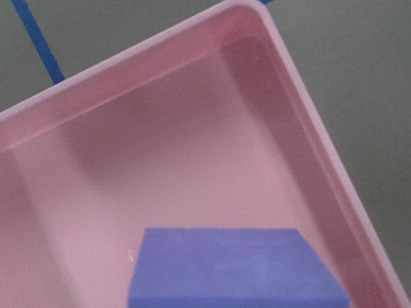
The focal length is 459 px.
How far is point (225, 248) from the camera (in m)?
0.130
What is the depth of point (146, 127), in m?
0.310
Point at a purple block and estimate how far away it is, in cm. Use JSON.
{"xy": [236, 277], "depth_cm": 11.1}
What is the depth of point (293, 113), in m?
0.292
